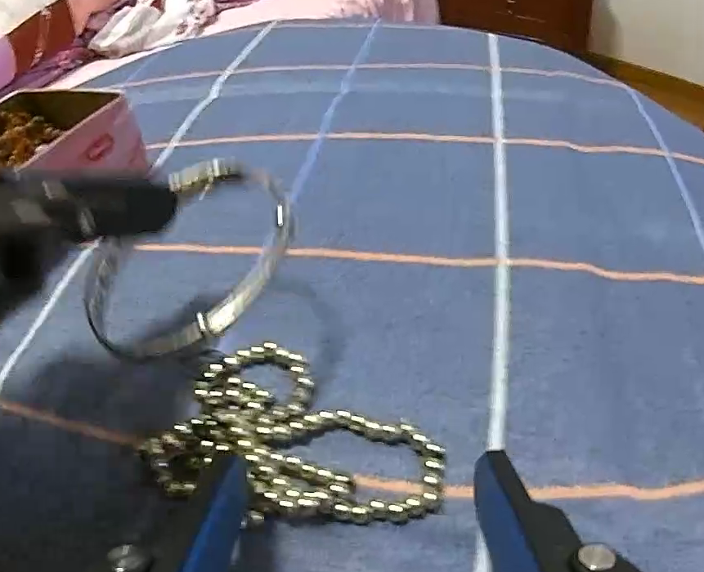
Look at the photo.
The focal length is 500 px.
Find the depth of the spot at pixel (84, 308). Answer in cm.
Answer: About 18.7 centimeters.
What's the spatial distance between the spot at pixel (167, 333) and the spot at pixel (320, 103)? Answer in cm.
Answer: About 17.5 centimeters.
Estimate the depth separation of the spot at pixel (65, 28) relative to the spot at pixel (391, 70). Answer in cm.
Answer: About 52.8 centimeters.
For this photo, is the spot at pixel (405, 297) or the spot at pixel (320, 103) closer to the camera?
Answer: The spot at pixel (405, 297).
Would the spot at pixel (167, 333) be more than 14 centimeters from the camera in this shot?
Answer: Yep.
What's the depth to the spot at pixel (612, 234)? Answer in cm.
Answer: About 18.5 centimeters.
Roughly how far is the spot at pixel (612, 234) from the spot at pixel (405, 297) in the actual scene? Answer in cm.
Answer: About 9.2 centimeters.
